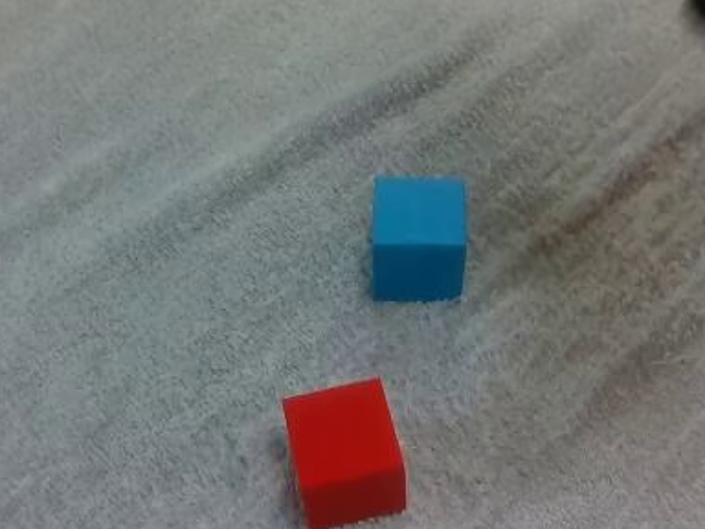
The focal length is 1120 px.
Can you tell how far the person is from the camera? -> not found
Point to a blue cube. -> (419, 236)
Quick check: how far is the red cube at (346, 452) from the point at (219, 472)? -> 6 centimeters
